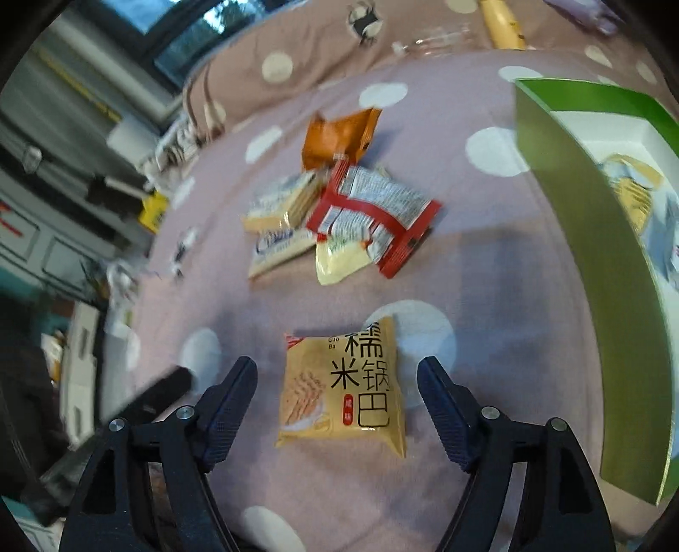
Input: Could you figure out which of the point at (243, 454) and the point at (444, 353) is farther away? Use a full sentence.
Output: In terms of distance to the camera, between the point at (243, 454) and the point at (444, 353) the larger belongs to the point at (243, 454).
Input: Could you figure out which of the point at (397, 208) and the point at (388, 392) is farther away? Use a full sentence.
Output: In terms of distance to the camera, between the point at (397, 208) and the point at (388, 392) the larger belongs to the point at (397, 208).
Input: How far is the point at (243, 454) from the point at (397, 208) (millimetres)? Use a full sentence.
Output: The Euclidean distance from the point at (243, 454) to the point at (397, 208) measures 218 millimeters.
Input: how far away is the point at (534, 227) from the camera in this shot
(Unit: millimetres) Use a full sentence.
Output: From the viewpoint of this photo, the point at (534, 227) is 140 millimeters away.
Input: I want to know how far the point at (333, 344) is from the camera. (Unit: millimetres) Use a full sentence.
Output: As far as I can tell, the point at (333, 344) is 144 millimeters from the camera.
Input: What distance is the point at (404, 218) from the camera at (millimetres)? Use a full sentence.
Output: The distance from the camera to the point at (404, 218) is 162 millimeters.
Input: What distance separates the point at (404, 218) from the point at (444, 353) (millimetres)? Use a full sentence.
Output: The real-world distance between the point at (404, 218) and the point at (444, 353) is approximately 88 millimeters.
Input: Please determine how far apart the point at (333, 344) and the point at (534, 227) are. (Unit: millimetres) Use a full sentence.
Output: The vector from the point at (333, 344) to the point at (534, 227) has a length of 157 millimeters.
